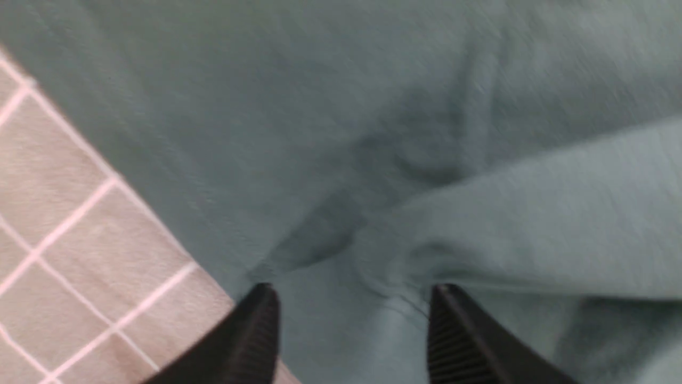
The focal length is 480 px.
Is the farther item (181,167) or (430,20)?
(181,167)

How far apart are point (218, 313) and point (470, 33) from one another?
125 mm

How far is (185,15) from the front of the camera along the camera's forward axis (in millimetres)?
135

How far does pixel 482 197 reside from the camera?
0.452 ft

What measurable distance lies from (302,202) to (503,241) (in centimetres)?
6.1

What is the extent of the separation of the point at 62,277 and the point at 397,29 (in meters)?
0.150

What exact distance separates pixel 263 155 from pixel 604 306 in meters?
0.113

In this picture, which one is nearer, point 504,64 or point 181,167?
point 504,64

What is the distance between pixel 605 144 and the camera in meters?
0.130

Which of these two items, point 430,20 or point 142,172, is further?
point 142,172

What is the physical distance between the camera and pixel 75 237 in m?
0.173

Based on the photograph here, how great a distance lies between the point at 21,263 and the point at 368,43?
0.154m

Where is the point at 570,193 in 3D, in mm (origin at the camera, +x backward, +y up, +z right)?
(-133, 1, 62)

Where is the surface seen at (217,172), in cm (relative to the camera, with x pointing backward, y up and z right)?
(-15.3, 0.8, -4.0)

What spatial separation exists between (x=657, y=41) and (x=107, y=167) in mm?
165

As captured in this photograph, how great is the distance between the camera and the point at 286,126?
143 millimetres

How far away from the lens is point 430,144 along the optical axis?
138mm

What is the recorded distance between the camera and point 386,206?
148mm

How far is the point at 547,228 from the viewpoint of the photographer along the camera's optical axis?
0.443ft

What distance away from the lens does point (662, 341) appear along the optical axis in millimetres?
146

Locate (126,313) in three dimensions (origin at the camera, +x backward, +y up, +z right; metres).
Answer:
(-0.182, -0.043, -0.082)
